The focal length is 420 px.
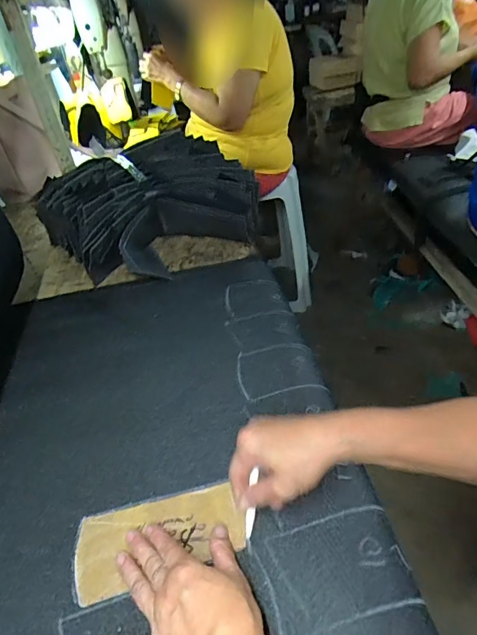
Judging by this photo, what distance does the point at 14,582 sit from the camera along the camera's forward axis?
365mm

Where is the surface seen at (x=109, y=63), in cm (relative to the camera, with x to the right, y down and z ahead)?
(-40.5, -79.9, 131.5)

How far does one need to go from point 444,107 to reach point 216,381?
145.8 centimetres

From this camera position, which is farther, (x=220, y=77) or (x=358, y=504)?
(x=220, y=77)

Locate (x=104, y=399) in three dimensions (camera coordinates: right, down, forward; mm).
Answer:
(-166, 102, 518)

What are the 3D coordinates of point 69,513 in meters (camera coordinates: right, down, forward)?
(-0.168, 0.196, 0.416)

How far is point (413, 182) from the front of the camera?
4.960ft

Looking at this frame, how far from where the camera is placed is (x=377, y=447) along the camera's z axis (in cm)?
33.3

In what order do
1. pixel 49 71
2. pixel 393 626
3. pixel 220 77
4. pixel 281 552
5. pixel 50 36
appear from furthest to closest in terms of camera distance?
pixel 49 71 → pixel 50 36 → pixel 220 77 → pixel 281 552 → pixel 393 626

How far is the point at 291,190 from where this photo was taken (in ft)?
4.731

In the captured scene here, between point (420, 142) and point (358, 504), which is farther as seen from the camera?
point (420, 142)

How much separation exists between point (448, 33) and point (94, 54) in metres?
1.095

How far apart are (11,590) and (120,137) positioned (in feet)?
4.132

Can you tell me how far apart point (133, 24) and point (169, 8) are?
1.252 metres

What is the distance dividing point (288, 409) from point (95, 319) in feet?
1.116

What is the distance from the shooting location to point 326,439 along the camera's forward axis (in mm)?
334

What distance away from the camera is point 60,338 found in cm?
61.3

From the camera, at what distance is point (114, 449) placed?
0.465 meters

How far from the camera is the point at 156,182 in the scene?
2.485ft

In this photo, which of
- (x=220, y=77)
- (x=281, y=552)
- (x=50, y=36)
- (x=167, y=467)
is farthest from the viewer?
(x=50, y=36)

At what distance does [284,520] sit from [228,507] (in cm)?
5.5

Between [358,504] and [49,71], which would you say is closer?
[358,504]

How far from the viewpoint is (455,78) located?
1463mm
